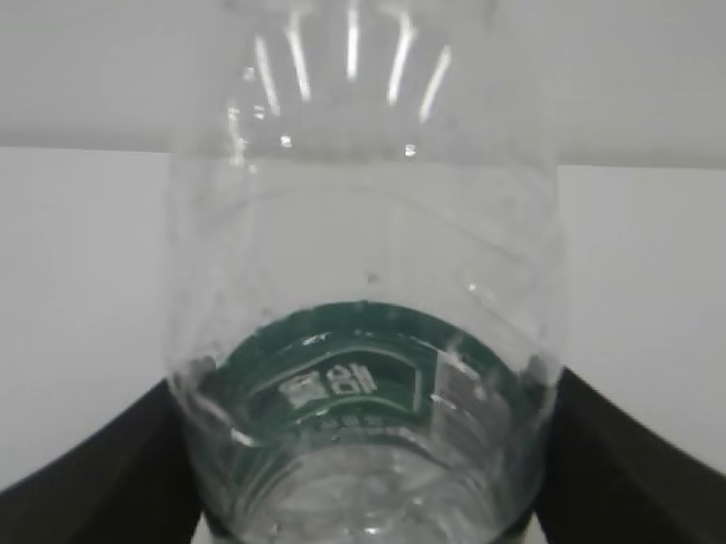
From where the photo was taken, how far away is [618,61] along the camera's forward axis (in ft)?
1.124

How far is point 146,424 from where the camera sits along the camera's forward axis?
0.299ft

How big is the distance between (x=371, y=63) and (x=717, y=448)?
278mm

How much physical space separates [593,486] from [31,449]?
178 millimetres

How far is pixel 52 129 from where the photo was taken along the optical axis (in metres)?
0.408

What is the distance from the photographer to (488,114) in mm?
367

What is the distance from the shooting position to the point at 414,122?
0.374m

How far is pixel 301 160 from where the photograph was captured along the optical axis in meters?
0.376

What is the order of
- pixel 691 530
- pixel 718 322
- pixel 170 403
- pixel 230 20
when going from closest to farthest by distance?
pixel 691 530 → pixel 170 403 → pixel 718 322 → pixel 230 20

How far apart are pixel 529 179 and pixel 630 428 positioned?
0.276 metres

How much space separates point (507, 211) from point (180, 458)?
0.850ft

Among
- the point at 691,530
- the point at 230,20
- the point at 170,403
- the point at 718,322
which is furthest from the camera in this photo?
the point at 230,20

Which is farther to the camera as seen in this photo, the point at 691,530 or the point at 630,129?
the point at 630,129

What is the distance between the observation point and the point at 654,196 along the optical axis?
12.41 inches

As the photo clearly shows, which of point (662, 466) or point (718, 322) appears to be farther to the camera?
point (718, 322)

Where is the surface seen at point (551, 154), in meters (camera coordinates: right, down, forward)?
(0.120, -0.075, 0.371)

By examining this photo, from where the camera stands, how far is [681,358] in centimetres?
21.6

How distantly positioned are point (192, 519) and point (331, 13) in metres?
0.314

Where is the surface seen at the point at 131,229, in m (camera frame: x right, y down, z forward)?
(-0.120, -0.022, 0.304)

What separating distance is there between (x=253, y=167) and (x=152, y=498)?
0.303m

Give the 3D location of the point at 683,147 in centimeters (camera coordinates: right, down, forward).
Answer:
(20.5, -8.0, 37.0)

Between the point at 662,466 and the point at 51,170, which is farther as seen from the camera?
the point at 51,170

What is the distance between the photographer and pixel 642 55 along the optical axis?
339 millimetres
